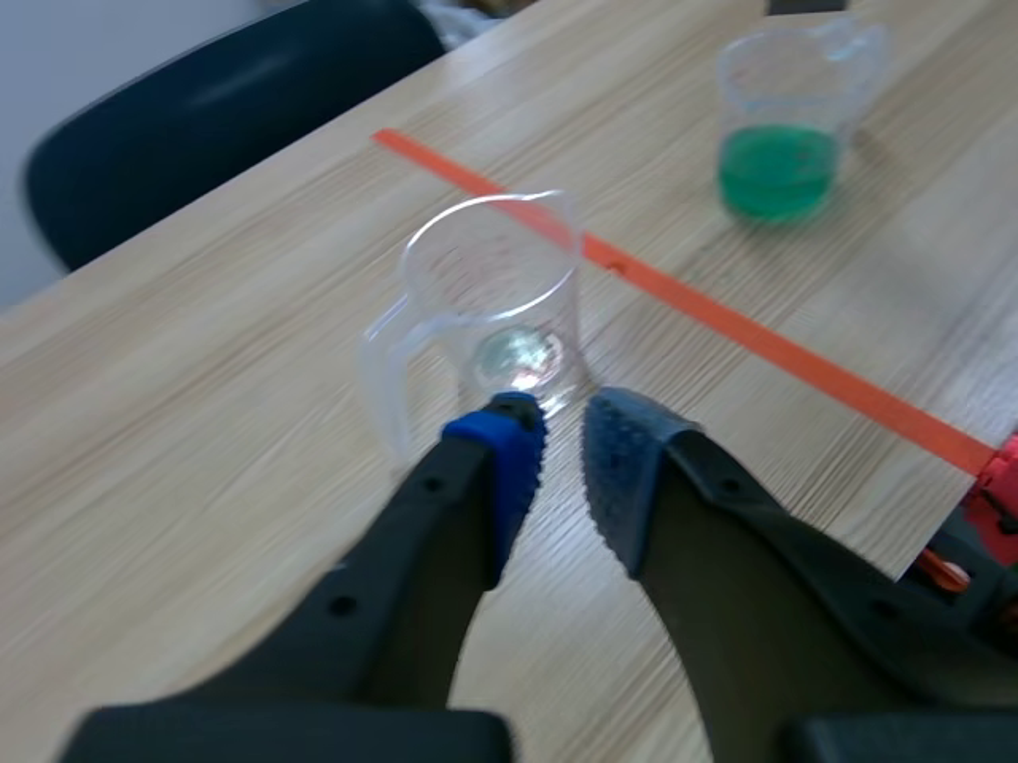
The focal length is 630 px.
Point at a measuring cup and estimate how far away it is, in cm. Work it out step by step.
Location: (775, 162)
Opposite edges: (723, 120), (860, 118)
Span in pixels = √((860 − 723)² + (120 − 118)²) = 137 px
True span ≈ 8.0 cm
Depth = focal length × true span / span in pixels = 630 × 8.0 / 137 = 36.8 cm
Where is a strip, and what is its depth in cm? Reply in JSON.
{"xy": [959, 449], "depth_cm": 29.8}
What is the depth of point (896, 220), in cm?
39.4
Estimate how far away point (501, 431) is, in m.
0.106
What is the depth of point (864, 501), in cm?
29.1
